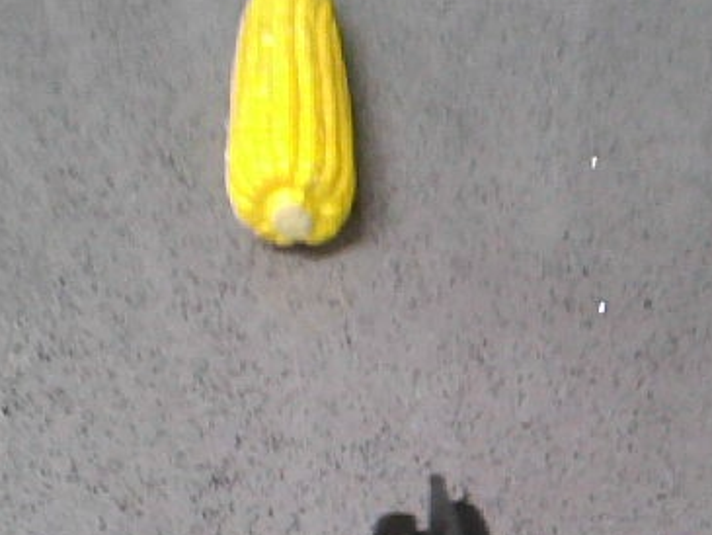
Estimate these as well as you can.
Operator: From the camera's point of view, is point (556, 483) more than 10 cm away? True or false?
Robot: True
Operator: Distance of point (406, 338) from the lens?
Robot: 35.4 cm
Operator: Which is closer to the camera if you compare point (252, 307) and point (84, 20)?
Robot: Point (252, 307)
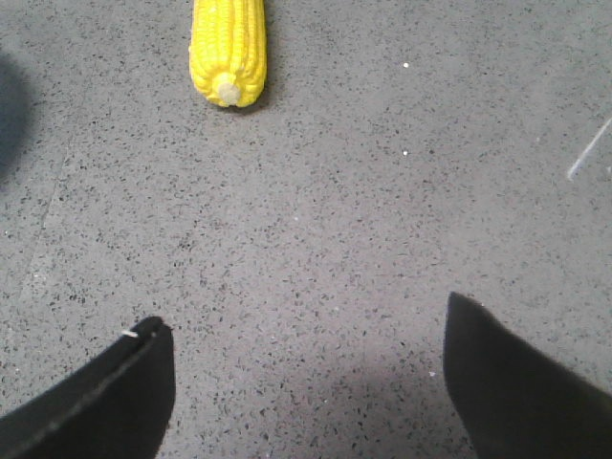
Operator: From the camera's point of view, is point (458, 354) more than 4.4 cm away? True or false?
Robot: True
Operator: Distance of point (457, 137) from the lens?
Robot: 31.9 cm
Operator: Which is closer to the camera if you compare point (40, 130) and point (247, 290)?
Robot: Point (247, 290)
